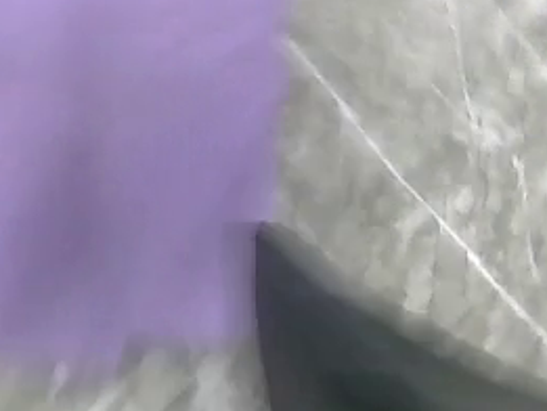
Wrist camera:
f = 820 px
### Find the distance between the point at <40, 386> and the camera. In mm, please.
266 mm.

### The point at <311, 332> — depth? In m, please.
0.109 m.

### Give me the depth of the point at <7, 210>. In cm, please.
26.5 cm.

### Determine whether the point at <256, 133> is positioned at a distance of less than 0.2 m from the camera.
No.

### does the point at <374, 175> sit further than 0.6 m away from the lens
No.

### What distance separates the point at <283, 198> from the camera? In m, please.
0.296 m.

